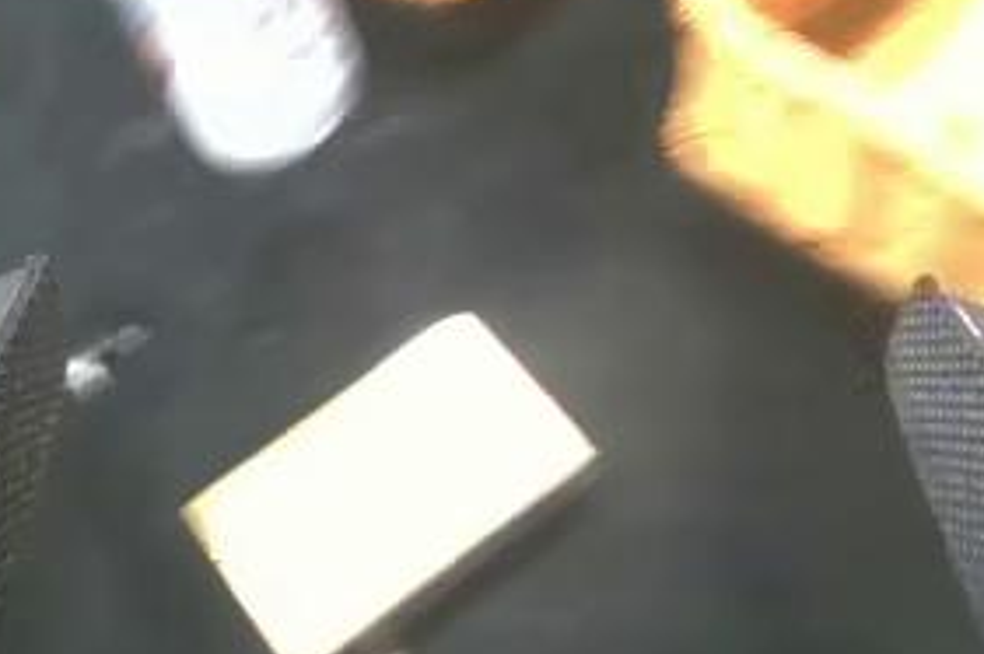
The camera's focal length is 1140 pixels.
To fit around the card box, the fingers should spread 6.3 cm.
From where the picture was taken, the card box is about 32.5 cm away.
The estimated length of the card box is 10.6 cm.
